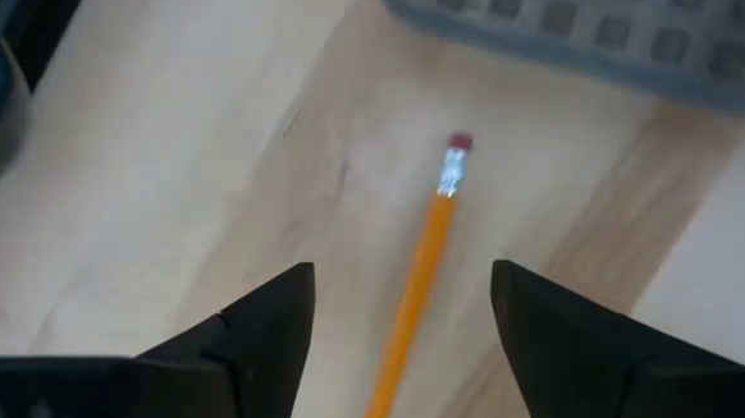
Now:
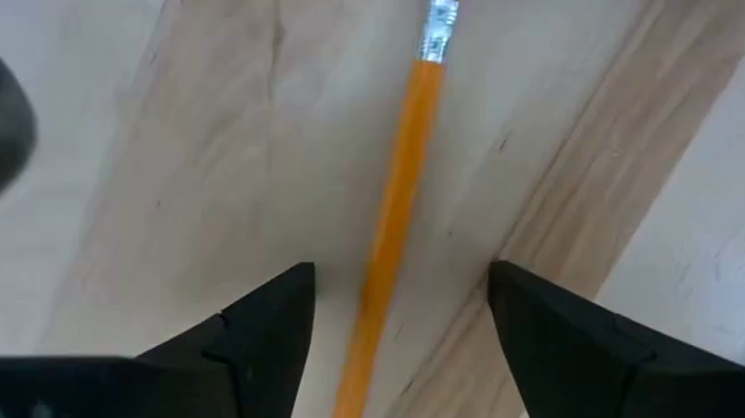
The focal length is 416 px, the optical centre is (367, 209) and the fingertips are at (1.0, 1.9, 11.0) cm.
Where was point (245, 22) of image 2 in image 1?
[321, 157]
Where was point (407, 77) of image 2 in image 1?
[429, 202]
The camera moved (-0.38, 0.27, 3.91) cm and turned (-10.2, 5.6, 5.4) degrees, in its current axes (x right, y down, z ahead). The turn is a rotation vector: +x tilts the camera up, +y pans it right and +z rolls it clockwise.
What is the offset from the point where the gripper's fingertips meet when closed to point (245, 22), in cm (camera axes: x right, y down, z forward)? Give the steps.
In image 1: (321, 157)
Lens distortion: small
Without the rotation = (321, 157) rotated by (10.2, -5.6, -5.4) degrees = (268, 85)
Disparity in y = 85 - 22 = 63 px
Pixels from centre = 85 - 209 = -124 px
Depth = (focal length * move down - pixels from centre * move ahead) / disparity = (416 * 0.27 - (-124) * 3.91) / 63 = (112.32 - (-484.84)) / 63 = 597.16 / 63 = 9.5 cm
Right of the camera = (x - centre x) * depth / focal length = (245 - 367) * 9.5 / 416 = -2.8 cm
Down from the camera = (y - centre y) * depth / focal length = (22 - 209) * 9.5 / 416 = -4.3 cm
From the fingertips = (right, down, depth) - fingertips = (-2.8, -4.3, 9.5) - (1.0, 1.9, 11.0) = (-3.8, -6.2, -1.5) cm
Would closing now pinch that exact spot? no
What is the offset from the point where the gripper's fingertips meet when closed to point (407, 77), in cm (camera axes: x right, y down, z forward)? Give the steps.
In image 1: (429, 202)
Lens distortion: small
Without the rotation = (429, 202) rotated by (10.2, -5.6, -5.4) degrees = (384, 123)
Disparity in y = 123 - 77 = 46 px
Pixels from centre = 123 - 209 = -86 px
Depth = (focal length * move down - pixels from centre * move ahead) / disparity = (416 * 0.27 - (-86) * 3.91) / 46 = (112.32 - (-336.26)) / 46 = 448.58 / 46 = 9.8 cm
Right of the camera = (x - centre x) * depth / focal length = (407 - 367) * 9.8 / 416 = 0.9 cm
Down from the camera = (y - centre y) * depth / focal length = (77 - 209) * 9.8 / 416 = -3.1 cm
From the fingertips = (right, down, depth) - fingertips = (0.9, -3.1, 9.8) - (1.0, 1.9, 11.0) = (-0.1, -5.0, -1.2) cm
Would closing now pinch that exact spot? no
